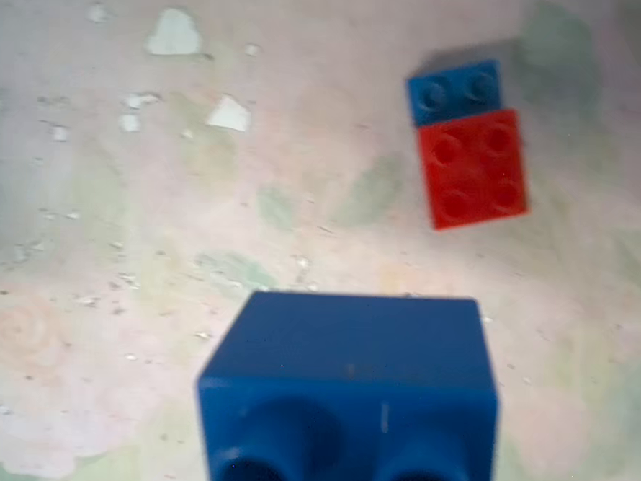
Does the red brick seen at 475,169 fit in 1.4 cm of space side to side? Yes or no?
No

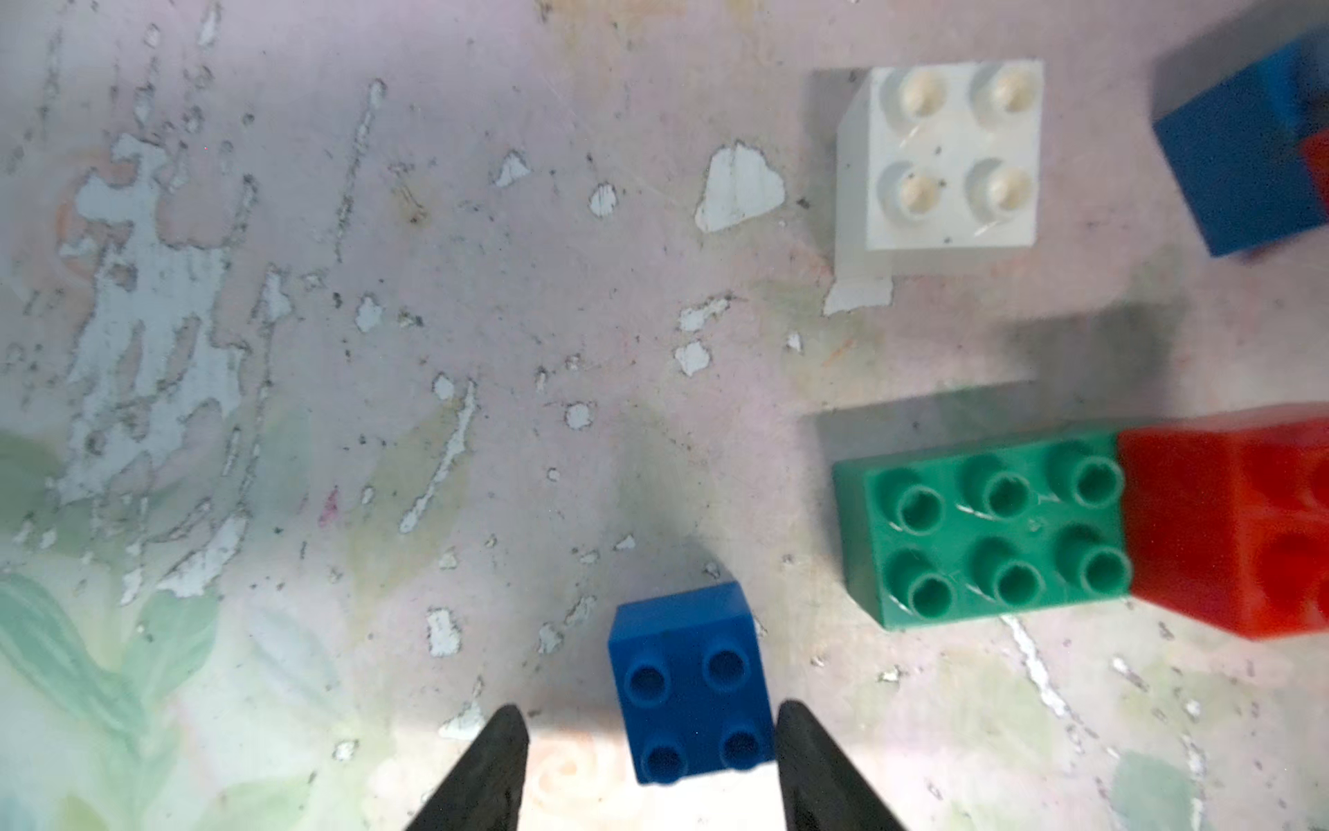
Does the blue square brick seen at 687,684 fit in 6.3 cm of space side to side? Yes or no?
Yes

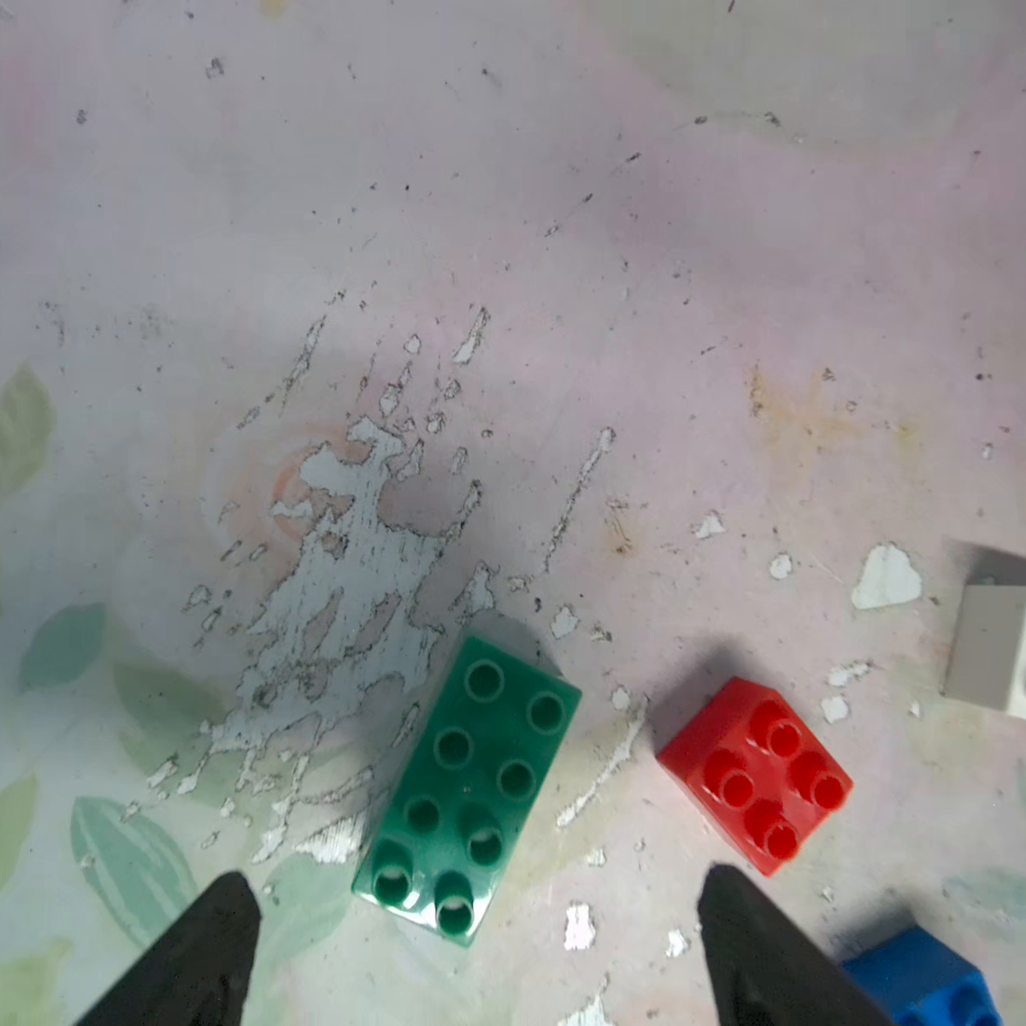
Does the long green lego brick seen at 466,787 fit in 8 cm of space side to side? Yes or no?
Yes

